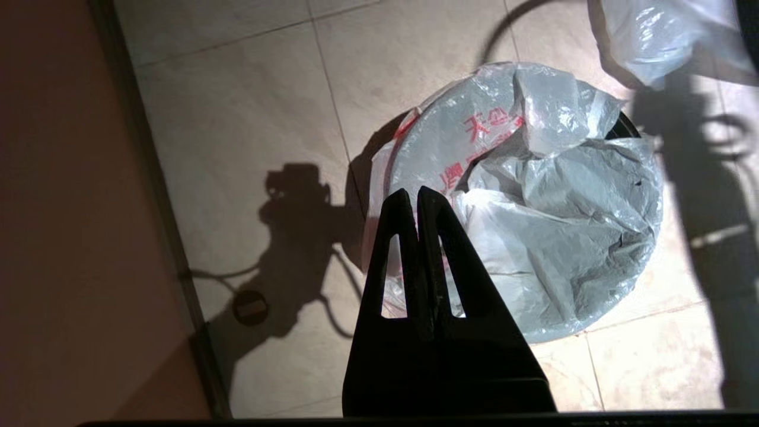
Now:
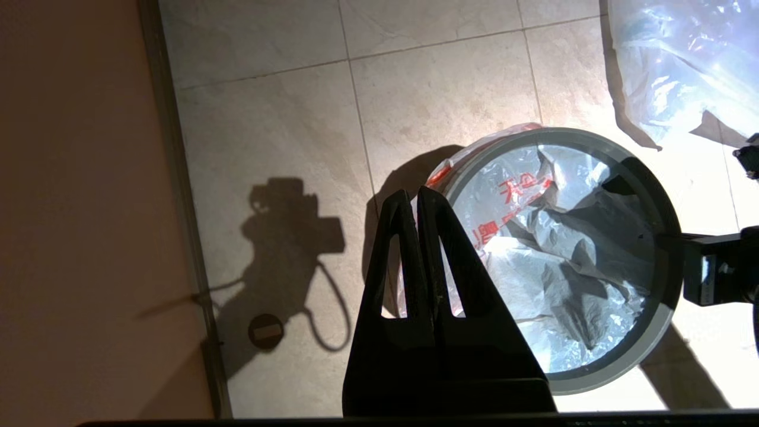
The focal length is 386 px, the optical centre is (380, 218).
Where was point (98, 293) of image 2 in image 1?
[56, 279]
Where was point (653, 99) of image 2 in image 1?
[638, 34]
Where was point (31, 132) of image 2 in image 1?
out of view
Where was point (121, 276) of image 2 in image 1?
[84, 261]
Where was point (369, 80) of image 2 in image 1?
[335, 41]
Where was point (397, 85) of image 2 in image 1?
[365, 43]
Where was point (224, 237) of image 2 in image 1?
[200, 216]
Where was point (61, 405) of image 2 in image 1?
[17, 394]
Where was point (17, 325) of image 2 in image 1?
out of view
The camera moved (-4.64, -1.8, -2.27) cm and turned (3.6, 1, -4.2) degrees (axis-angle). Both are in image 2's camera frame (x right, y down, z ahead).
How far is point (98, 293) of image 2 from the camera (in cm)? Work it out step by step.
Match in image 1: (56, 279)
Lens distortion: small
With the camera's turn undone = (56, 279) rotated by (-3.6, -1, 4.2) degrees = (36, 280)
Disparity in x = 36 - 98 = -62 px
Pixels from centre = 36 - 380 = -344 px
Depth = (focal length · move right - pixels from centre · move ahead) / disparity = (386 · (-4.64) - (-344) · (-2.27)) / (-62) = (-1791.04 - 780.88) / (-62) = -2571.92 / (-62) = 41.5 cm
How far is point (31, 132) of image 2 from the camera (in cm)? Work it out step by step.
Match in image 1: out of view, so can't triangulate
Estimated depth ≈ 36.8 cm
